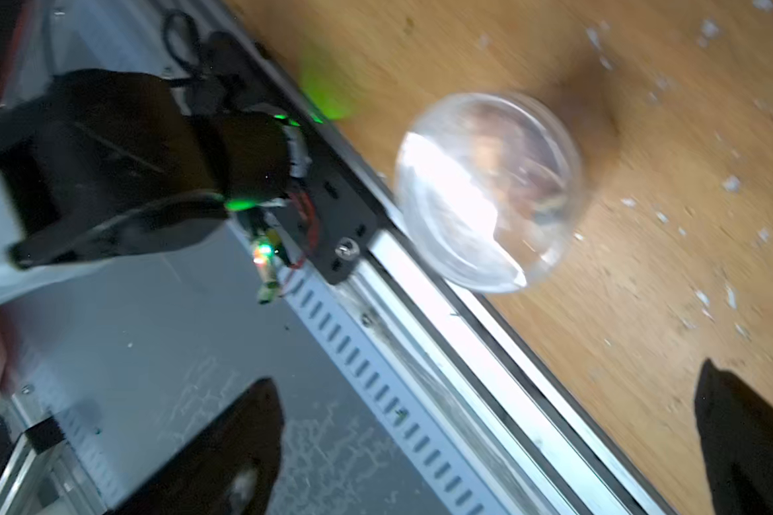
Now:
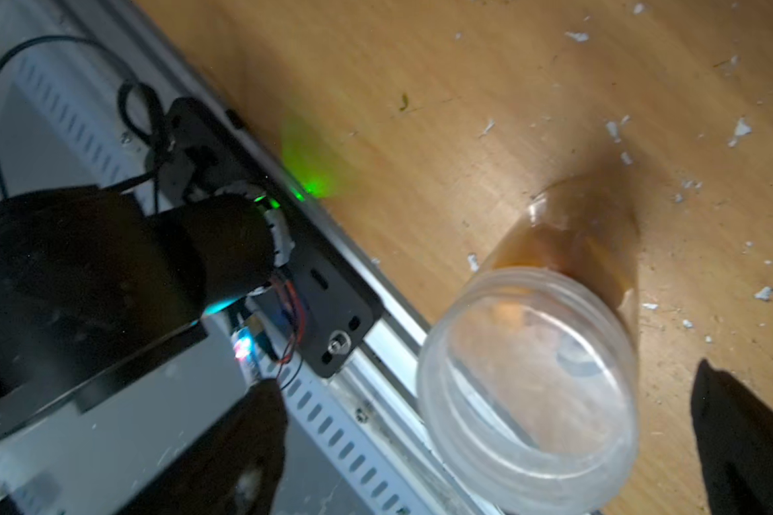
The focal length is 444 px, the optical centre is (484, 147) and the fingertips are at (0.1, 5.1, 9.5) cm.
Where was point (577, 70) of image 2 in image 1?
out of view
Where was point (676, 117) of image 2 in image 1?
[650, 21]
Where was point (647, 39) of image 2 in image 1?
out of view
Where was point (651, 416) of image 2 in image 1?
[630, 312]
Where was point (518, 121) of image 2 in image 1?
[509, 36]
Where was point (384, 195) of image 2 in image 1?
[390, 112]
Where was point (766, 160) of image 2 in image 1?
[732, 55]
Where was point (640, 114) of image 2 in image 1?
[618, 21]
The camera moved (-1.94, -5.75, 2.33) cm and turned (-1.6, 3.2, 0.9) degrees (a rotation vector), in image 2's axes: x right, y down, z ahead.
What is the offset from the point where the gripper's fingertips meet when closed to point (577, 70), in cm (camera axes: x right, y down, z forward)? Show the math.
Same point in image 1: out of view, so can't triangulate
Depth: about 22.9 cm
Right of the camera: about 4.8 cm
Down from the camera: about -3.7 cm
Offset = (right, down, depth) - fingertips = (4.8, -3.7, 22.9) - (0.1, 5.1, 9.5) = (4.7, -8.8, 13.4) cm
Would the fingertips close on that exact spot? no
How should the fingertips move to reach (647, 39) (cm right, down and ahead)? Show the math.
Same point in image 1: out of view, so can't triangulate
Depth: about 21.7 cm
Right of the camera: about 8.0 cm
Down from the camera: about -4.9 cm
Offset = (right, down, depth) - fingertips = (8.0, -4.9, 21.7) - (0.1, 5.1, 9.5) = (7.9, -10.0, 12.2) cm
Would the fingertips close on that exact spot? no
